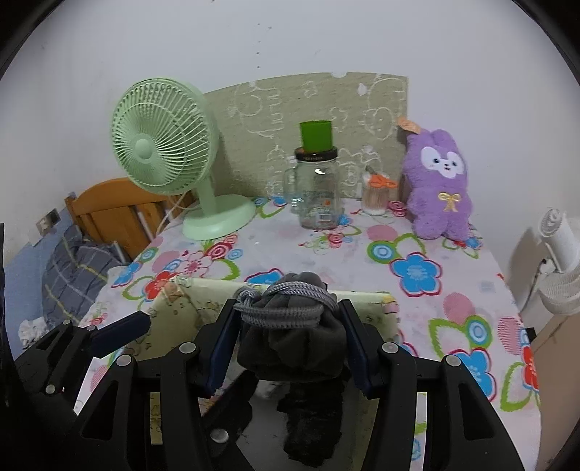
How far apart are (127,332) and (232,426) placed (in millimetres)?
101

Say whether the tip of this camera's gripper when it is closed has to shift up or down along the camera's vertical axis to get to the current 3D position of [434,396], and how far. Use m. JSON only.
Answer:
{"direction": "down", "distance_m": 0.018}

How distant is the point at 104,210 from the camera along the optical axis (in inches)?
27.82

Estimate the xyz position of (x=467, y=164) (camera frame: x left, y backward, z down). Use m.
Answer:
(-0.408, -0.358, -0.191)

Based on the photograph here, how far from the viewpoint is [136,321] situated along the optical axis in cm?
12.8

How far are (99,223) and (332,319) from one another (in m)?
1.144

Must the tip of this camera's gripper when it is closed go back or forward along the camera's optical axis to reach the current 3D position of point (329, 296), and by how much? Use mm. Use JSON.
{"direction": "back", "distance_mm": 23}

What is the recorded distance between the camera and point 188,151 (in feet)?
0.940

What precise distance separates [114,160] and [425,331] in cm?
94.5

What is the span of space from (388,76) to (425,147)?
0.162 metres

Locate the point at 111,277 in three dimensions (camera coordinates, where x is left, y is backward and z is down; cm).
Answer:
(55.9, -54.1, 9.2)

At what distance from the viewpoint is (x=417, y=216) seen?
349 mm

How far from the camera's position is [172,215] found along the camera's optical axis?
60.8cm

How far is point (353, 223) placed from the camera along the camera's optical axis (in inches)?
16.07

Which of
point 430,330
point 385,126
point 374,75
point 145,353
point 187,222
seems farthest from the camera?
point 187,222

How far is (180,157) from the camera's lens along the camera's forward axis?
0.288m

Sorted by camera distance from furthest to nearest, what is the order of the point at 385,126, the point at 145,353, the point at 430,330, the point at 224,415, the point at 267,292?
1. the point at 385,126
2. the point at 430,330
3. the point at 145,353
4. the point at 267,292
5. the point at 224,415

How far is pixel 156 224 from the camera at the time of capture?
2.178ft

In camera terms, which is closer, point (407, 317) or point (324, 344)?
point (324, 344)

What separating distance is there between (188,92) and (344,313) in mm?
329

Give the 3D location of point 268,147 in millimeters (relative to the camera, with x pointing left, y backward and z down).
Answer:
(44, -471, -229)

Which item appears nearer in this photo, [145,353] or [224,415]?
[224,415]

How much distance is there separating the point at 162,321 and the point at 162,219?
1.957 ft

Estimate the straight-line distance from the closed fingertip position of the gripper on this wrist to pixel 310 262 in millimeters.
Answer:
213

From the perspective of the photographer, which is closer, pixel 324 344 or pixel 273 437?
pixel 324 344

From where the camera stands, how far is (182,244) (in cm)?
42.4

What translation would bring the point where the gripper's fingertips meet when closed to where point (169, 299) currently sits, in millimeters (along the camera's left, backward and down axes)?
(110, -52, 11)
